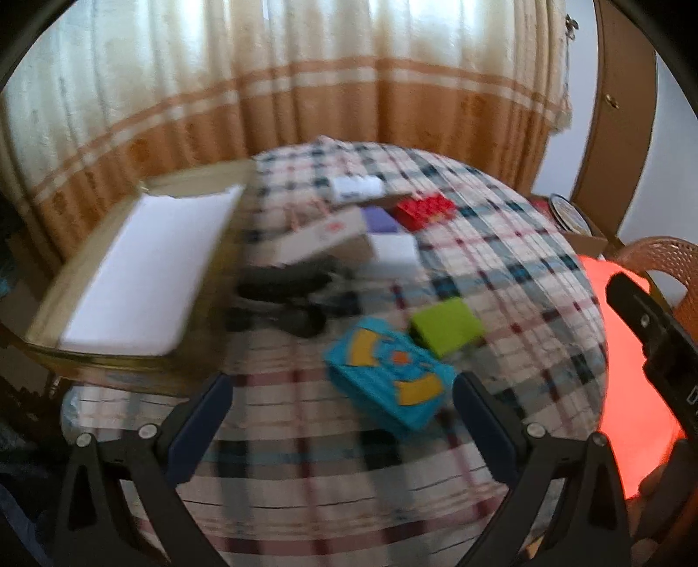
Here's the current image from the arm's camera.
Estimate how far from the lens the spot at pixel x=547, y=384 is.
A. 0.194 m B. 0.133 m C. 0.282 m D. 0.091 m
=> B.
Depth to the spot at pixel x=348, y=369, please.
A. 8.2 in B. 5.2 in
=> B.
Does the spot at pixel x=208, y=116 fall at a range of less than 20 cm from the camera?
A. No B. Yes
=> A.
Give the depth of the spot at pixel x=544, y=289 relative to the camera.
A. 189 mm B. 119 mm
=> A.
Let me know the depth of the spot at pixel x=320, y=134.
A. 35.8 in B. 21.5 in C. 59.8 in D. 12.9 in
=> B.
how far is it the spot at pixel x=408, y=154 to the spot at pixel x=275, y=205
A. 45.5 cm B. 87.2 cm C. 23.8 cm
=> C.
